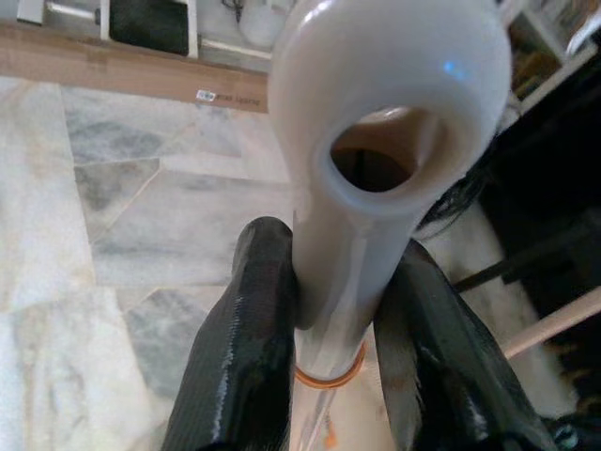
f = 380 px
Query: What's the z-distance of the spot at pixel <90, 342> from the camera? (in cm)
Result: 69 centimetres.
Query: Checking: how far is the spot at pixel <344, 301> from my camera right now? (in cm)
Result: 8 centimetres.
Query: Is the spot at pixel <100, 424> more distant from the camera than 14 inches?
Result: Yes.
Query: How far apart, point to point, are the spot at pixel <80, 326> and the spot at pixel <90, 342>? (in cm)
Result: 4 centimetres.
